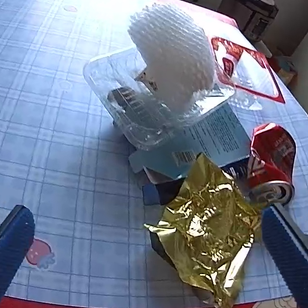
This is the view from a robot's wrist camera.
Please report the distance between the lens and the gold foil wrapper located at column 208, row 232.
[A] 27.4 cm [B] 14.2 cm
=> [A] 27.4 cm
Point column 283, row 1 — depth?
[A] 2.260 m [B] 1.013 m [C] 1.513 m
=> [C] 1.513 m
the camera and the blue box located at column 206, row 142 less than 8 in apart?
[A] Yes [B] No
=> [B] No
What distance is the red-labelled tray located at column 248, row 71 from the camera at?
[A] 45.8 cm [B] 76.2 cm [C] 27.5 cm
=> [A] 45.8 cm
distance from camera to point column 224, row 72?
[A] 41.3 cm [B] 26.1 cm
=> [A] 41.3 cm
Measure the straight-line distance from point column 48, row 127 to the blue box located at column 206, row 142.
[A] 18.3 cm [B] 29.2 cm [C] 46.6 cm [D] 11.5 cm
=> [A] 18.3 cm
